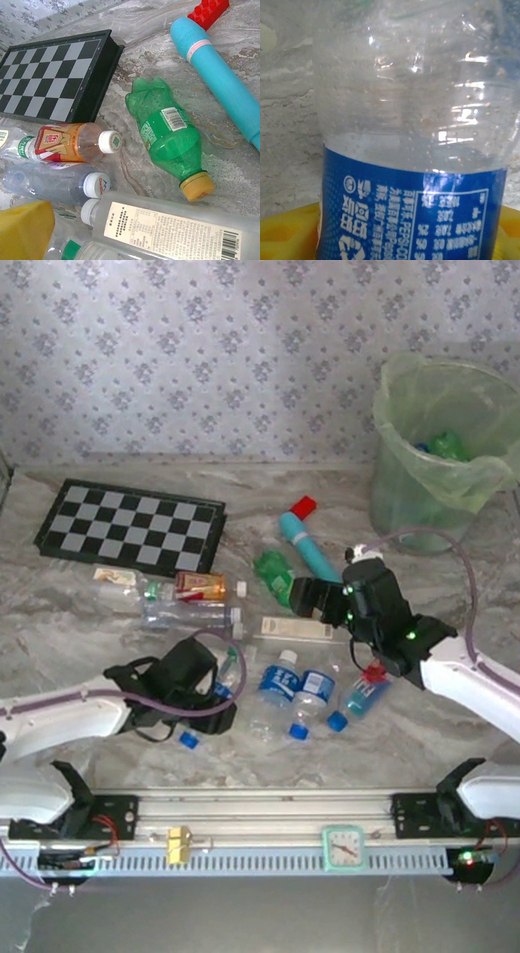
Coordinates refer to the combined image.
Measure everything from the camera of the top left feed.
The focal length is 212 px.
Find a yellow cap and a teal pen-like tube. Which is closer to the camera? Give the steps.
Yellow cap: at (197, 187), depth ≈ 19.7 cm
Teal pen-like tube: at (226, 89), depth ≈ 23.5 cm
Comparison: 19.7 < 23.5
Closer to the camera: yellow cap
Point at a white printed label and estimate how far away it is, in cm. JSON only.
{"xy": [171, 227], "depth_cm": 18.0}
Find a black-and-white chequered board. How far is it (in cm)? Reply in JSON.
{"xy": [47, 76], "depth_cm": 40.3}
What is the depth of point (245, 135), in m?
0.219
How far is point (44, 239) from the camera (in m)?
0.088
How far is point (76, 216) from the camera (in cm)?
29.9
